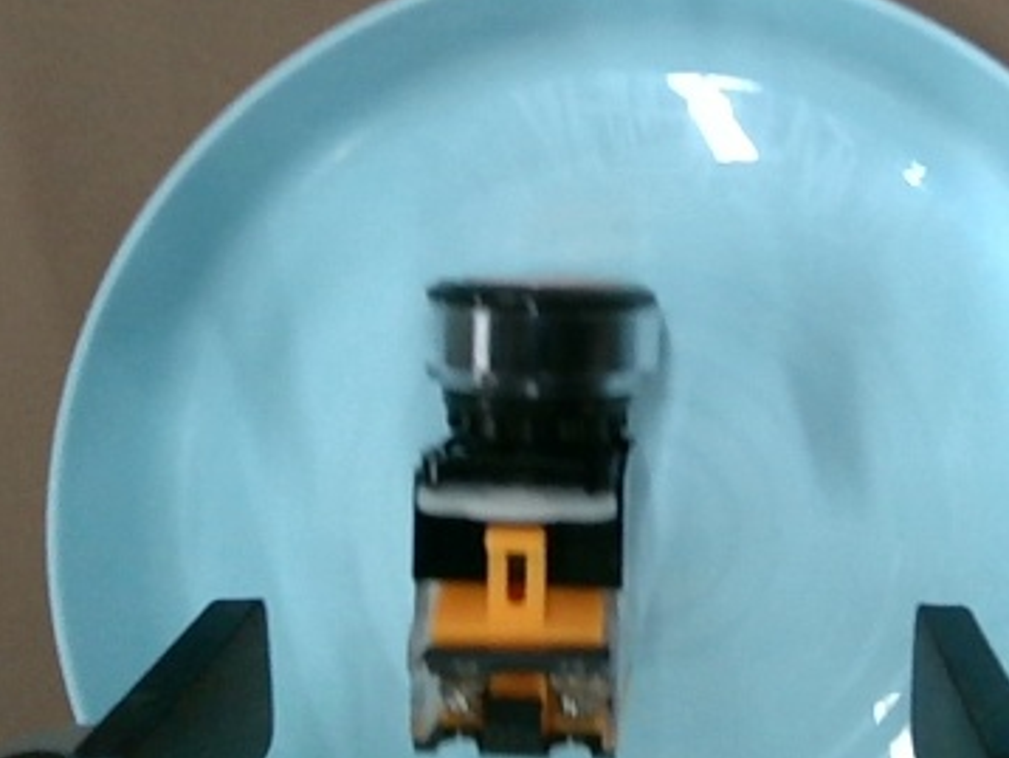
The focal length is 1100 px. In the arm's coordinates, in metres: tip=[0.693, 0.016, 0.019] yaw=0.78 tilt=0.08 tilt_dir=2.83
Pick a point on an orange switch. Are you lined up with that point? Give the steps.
Orange switch: pixel (525, 536)
Going straight down, the gripper lands at: (591, 664)
Gap right in the image ~ -0.007 m
Gap up in the image ~ 0.024 m
Image right, in the arm's axes = (cos(yaw), sin(yaw)) = (cos(0.78), sin(0.78)) = (0.711, 0.703)
Image up, in the arm's axes = (-sin(yaw), cos(yaw)) = (-0.703, 0.711)
Move = gap right * image right + gap up * image up = -0.007 * (0.711, 0.703) + 0.024 * (-0.703, 0.711) = (-0.022, 0.012) m
New position = tip + move = (0.693, 0.016) + (-0.022, 0.012) = (0.671, 0.028) m
Distance to move = sqrt((-0.022)**2 + 0.012**2) = 0.025 m
Lined up (within 0.02 m)? 0.025 >= 0.02, so no
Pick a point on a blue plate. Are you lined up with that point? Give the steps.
Blue plate: pixel (990, 325)
Going straight down, the gripper lands at: (591, 664)
Gap right in the image ~ 0.065 m
Gap up in the image ~ 0.048 m
Image right, in the arm's axes = (cos(yaw), sin(yaw)) = (cos(0.78), sin(0.78)) = (0.711, 0.703)
Image up, in the arm's axes = (-sin(yaw), cos(yaw)) = (-0.703, 0.711)
Move = gap right * image right + gap up * image up = 0.065 * (0.711, 0.703) + 0.048 * (-0.703, 0.711) = (0.012, 0.080) m
New position = tip + move = (0.693, 0.016) + (0.012, 0.080) = (0.705, 0.096) m
Distance to move = sqrt(0.012**2 + 0.080**2) = 0.081 m
Lined up (within 0.02 m)? 0.081 >= 0.02, so no
